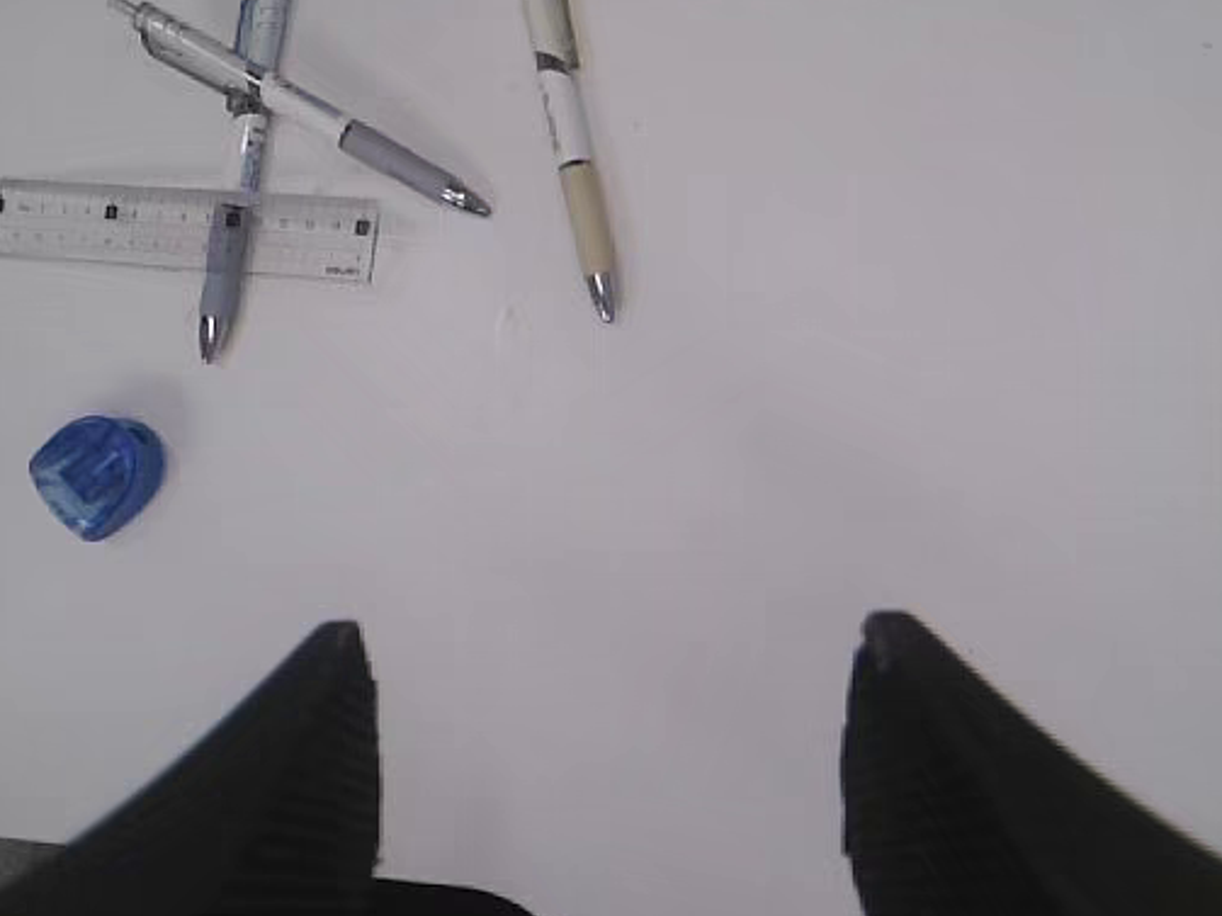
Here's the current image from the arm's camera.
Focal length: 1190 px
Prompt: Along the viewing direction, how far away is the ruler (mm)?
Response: 430

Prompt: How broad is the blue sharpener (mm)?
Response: 43

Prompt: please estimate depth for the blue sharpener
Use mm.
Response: 416

